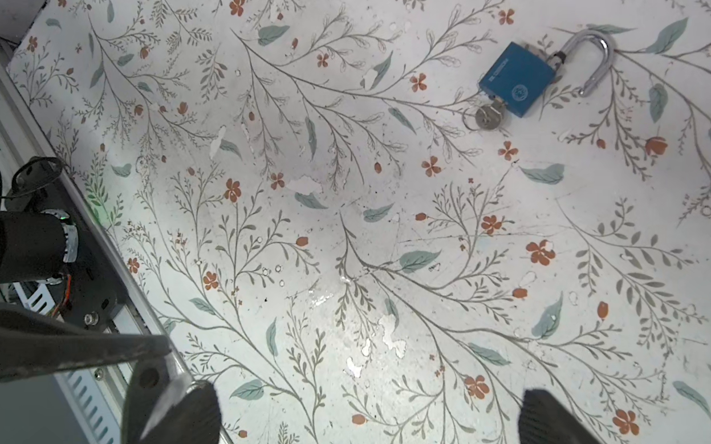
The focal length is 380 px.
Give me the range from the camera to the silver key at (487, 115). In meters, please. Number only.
0.263
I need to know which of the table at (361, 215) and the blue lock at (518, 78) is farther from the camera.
table
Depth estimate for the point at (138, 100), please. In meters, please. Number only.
0.393
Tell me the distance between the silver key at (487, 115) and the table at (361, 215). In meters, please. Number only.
0.116
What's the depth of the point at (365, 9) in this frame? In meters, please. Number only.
0.306
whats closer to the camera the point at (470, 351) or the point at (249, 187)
point at (470, 351)
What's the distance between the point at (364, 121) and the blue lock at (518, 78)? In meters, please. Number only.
0.118
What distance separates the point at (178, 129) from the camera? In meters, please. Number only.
0.372
